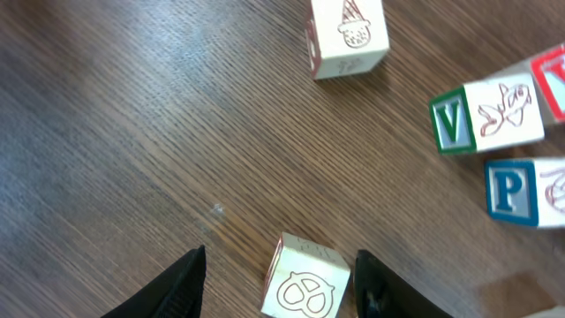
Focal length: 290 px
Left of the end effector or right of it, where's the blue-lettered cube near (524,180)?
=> Right.
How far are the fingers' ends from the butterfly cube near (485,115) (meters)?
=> About 0.106 m.
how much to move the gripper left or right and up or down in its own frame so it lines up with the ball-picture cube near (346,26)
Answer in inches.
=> Right: 1.1 in, then up: 2.8 in.
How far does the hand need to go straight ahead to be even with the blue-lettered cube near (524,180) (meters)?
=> About 0.039 m.
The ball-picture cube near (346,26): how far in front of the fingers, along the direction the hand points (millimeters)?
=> About 61 mm.
